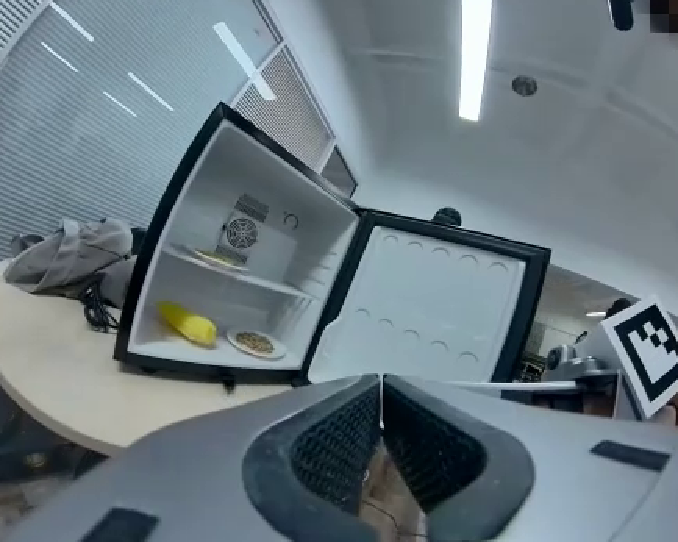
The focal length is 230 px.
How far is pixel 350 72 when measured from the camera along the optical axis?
6.335 feet

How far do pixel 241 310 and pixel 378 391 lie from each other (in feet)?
2.03

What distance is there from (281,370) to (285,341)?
0.10 meters

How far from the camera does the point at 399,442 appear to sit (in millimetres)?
91

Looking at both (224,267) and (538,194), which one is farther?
(538,194)

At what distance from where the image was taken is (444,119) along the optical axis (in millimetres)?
2415

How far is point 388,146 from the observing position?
9.963 feet

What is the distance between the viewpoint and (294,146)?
180.4 centimetres

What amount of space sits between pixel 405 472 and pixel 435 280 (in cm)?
39.5

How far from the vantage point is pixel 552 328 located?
281.4 cm

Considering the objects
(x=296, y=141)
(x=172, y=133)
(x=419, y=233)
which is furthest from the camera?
(x=296, y=141)

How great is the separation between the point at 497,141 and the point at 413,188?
1.32 metres

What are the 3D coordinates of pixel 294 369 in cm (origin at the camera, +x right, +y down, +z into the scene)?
(-11.0, 23.6, 55.4)

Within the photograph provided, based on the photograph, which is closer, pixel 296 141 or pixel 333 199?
pixel 333 199

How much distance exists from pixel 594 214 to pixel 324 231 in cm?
327.6

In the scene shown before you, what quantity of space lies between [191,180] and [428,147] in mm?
3234

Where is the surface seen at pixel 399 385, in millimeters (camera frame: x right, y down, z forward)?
(25, 50, 96)

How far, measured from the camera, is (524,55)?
1.26 m

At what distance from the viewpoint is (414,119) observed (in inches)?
105.16

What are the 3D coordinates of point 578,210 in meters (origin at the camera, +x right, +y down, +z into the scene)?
(2.797, -0.692, 1.876)

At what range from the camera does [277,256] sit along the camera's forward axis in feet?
2.23

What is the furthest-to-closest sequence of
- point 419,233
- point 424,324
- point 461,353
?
point 419,233, point 424,324, point 461,353

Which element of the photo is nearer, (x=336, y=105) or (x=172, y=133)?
(x=172, y=133)
